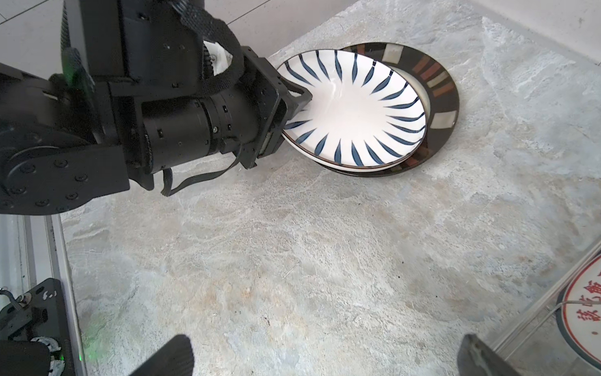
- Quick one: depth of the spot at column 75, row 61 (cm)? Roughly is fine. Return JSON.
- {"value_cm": 17}
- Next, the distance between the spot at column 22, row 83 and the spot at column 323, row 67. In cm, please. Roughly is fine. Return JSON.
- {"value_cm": 31}
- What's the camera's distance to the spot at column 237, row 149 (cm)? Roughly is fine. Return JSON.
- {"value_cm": 28}
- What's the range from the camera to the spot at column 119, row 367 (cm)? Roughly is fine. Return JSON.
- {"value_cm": 30}
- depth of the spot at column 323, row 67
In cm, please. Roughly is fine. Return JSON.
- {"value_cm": 39}
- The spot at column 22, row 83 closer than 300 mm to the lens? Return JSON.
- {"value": true}
